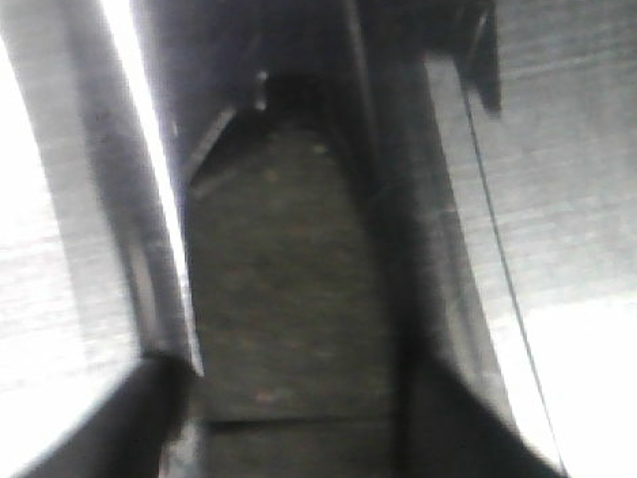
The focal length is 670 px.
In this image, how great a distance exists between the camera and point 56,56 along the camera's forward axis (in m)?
0.110

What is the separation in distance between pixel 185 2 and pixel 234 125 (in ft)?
0.070

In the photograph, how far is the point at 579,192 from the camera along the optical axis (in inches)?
4.81

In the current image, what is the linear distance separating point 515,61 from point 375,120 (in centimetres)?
2.5

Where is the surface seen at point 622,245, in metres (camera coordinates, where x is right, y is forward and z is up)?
(0.056, 0.126, -0.001)

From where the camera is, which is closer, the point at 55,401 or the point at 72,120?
the point at 72,120

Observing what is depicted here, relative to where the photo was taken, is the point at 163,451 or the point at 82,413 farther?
the point at 82,413

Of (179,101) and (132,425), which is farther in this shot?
(179,101)

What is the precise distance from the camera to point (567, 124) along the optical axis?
0.119m

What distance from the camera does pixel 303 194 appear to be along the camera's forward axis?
0.110m

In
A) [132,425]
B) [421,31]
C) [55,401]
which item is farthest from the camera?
[55,401]

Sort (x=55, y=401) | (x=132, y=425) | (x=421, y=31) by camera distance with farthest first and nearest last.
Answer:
1. (x=55, y=401)
2. (x=421, y=31)
3. (x=132, y=425)

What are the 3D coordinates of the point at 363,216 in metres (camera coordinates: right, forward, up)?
(0.008, 0.114, 0.004)

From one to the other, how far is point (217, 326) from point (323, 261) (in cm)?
2.1

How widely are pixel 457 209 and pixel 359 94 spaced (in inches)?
1.07

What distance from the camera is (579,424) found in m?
0.135

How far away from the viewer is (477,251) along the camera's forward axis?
0.123 meters

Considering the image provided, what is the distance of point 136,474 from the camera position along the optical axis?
89mm

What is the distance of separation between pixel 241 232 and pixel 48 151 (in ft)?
0.122

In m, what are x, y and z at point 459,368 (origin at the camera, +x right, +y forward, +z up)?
(0.028, 0.132, -0.025)

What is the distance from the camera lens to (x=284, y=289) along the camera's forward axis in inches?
4.39

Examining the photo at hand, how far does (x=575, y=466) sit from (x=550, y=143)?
0.068m

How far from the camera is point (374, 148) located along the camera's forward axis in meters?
0.116
